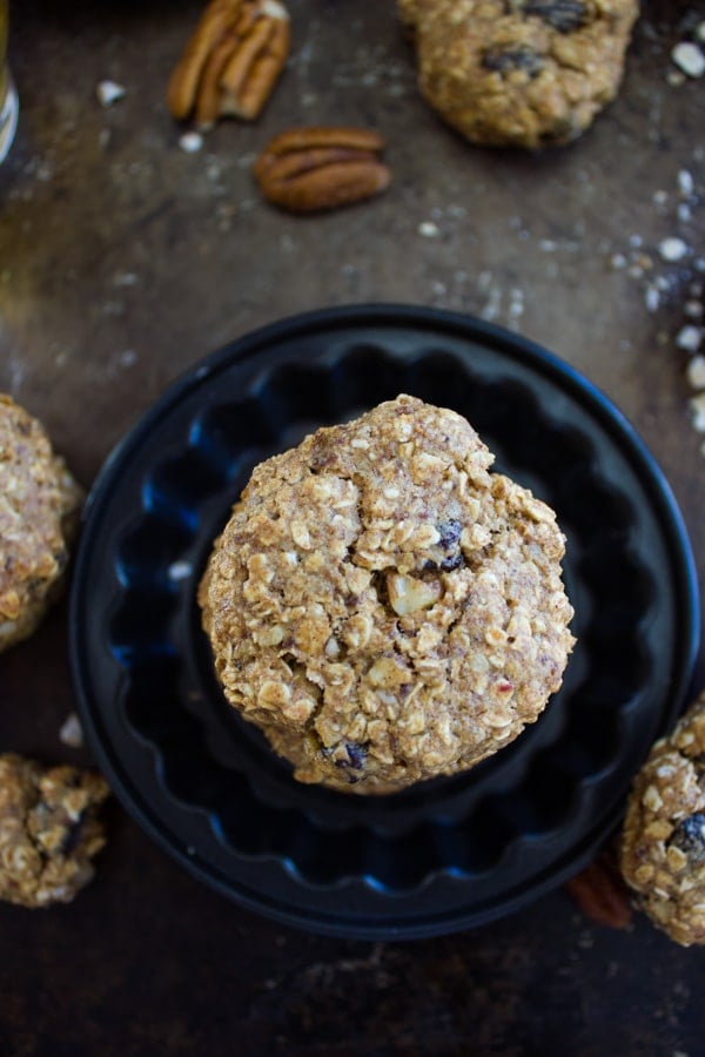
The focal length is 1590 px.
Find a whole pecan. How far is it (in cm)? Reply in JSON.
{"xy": [321, 168], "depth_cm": 37.5}
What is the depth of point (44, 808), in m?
0.350
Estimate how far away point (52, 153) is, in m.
0.390
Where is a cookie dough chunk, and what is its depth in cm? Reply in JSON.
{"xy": [387, 600], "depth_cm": 27.9}
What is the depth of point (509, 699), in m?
0.277
